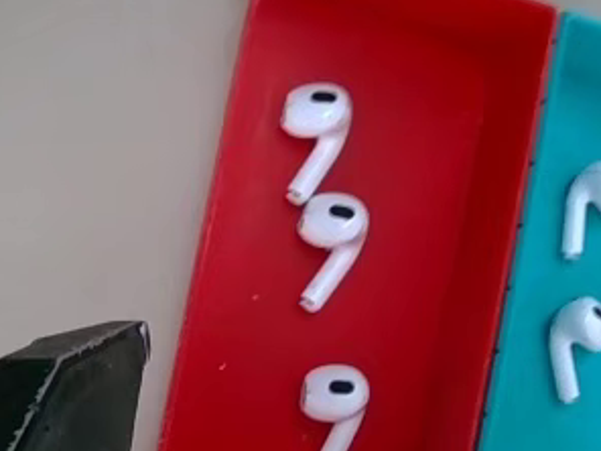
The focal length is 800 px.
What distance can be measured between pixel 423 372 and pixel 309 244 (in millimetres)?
47

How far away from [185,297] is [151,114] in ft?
0.152

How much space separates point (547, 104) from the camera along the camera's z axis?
216mm

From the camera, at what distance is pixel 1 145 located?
0.198m

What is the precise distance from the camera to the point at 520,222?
19.9 centimetres

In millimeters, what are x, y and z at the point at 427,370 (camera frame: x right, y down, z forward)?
(35, 40, 215)

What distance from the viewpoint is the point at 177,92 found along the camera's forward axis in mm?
208

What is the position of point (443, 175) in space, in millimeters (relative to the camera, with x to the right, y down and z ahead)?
(39, -13, 221)

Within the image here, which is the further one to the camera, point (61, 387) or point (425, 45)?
point (425, 45)

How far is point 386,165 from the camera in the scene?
218 mm

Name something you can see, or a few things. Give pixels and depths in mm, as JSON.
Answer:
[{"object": "red-and-blue tray", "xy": [500, 259], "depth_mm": 197}]

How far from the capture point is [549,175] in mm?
230

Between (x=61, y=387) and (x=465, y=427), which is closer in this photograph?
(x=61, y=387)

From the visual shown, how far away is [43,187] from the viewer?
0.199 m

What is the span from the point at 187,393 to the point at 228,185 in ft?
0.175

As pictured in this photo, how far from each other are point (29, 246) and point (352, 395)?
87 mm

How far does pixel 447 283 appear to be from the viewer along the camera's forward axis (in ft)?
0.718
